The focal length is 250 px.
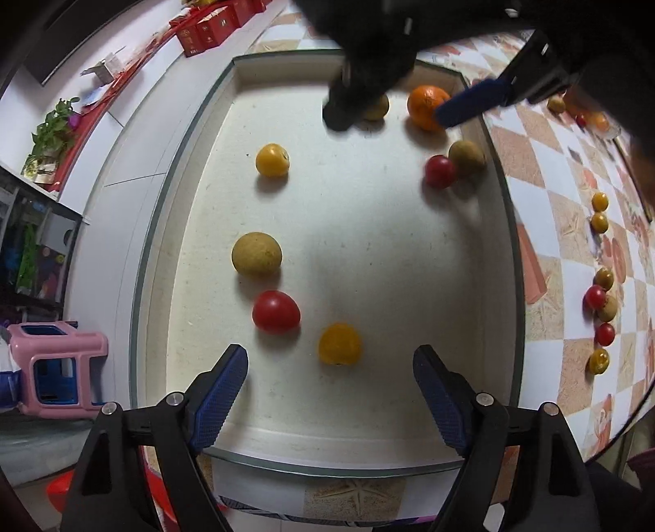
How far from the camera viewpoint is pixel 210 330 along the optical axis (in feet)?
0.455

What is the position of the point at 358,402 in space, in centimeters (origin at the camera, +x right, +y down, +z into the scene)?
(1.6, 6.9, 12.9)

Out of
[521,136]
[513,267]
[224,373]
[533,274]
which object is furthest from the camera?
[521,136]

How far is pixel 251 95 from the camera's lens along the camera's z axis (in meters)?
0.179

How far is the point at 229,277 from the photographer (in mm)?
144

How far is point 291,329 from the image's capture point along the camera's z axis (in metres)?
0.127

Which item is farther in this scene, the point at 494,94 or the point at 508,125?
the point at 508,125

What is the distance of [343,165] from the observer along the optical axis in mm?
158

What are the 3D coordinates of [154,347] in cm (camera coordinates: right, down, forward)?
(-10.8, 4.2, 12.4)

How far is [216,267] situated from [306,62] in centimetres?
19.4

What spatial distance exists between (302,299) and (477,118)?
18.6 cm

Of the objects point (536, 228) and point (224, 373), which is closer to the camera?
point (224, 373)

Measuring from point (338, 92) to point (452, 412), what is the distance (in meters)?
0.125

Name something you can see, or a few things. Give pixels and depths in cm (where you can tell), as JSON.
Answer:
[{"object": "red tomato", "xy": [275, 310], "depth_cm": 12.0}, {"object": "plant", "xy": [53, 135]}, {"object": "tan longan", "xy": [256, 254], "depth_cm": 12.1}, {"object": "pink stool", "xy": [57, 368]}, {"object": "shallow white tray", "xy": [162, 213], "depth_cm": 12.6}, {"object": "orange", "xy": [428, 107], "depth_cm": 13.9}]

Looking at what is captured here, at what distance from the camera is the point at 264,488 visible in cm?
11.8

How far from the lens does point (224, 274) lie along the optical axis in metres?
0.145

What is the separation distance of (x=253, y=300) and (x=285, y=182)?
0.079 metres

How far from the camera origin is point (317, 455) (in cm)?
10.8
